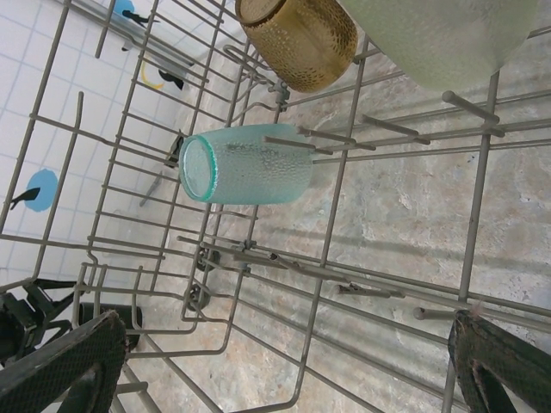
Operator: wondering how long the light blue cup near (245,163) is
Robot: 0.114 m
Operator: Ranking the amber cup near (301,39) and the pale green cup near (439,34) by distance from the camera, which comes out farther?
Robot: The amber cup
Operator: The light blue cup near (245,163) — how wide is it in reality?
Robot: 0.065 m
